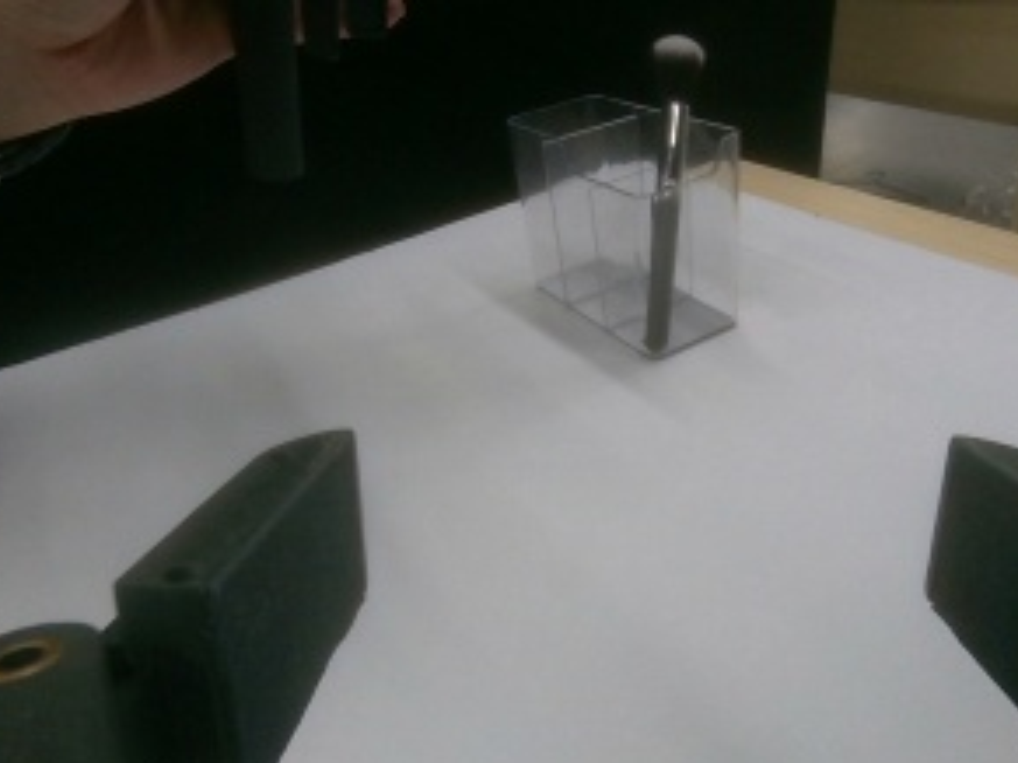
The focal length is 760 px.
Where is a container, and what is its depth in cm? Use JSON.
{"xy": [606, 225], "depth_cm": 36.3}
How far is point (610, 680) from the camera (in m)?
0.238
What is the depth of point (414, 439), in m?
0.355
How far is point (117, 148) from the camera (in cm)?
87.8
